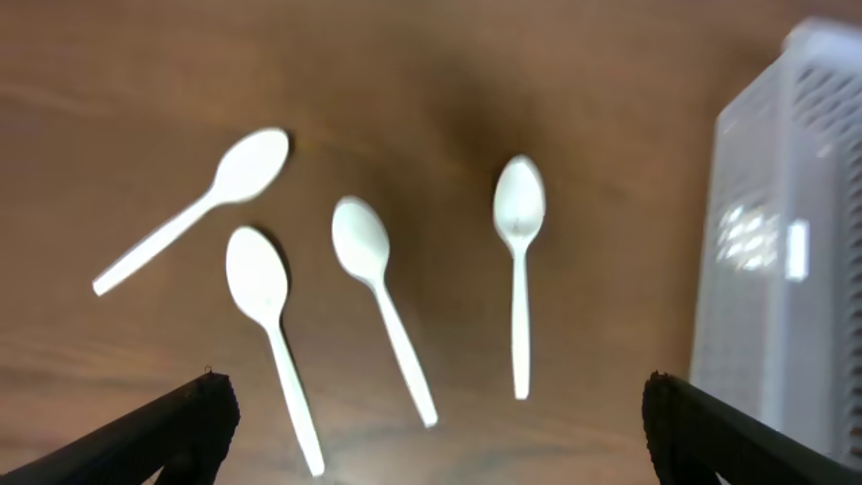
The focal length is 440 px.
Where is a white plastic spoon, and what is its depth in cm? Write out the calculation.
Location: (519, 197)
Opposite edges: (519, 155), (519, 399)
Size in the image = 399 - 155 = 244 px
True size ≈ 17.4 cm
Depth = focal length * true size / size in the image = 440 * 17.4 / 244 = 31.4 cm
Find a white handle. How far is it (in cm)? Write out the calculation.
Location: (406, 354)
Opposite edges: (378, 285), (432, 424)
Size in the image = sqrt((432 - 378)^2 + (424 - 285)^2) = 149 px
True size ≈ 10.1 cm
Depth = focal length * true size / size in the image = 440 * 10.1 / 149 = 29.8 cm
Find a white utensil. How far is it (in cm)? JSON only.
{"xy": [252, 160], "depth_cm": 31.7}
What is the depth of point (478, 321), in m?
0.31
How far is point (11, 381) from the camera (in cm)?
28.4
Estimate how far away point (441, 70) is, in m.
0.35
